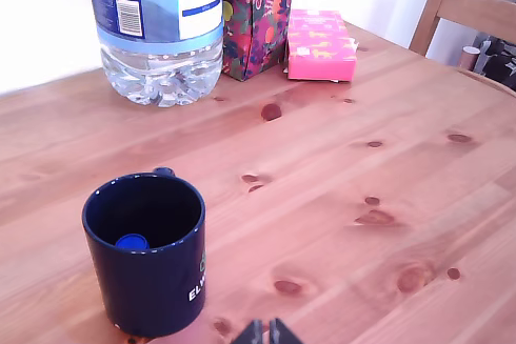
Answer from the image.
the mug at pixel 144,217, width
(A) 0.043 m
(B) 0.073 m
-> (B) 0.073 m
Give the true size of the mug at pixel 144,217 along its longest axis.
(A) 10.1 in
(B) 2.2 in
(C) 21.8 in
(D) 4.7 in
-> (D) 4.7 in
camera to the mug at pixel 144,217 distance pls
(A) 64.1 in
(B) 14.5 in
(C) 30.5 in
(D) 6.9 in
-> (B) 14.5 in
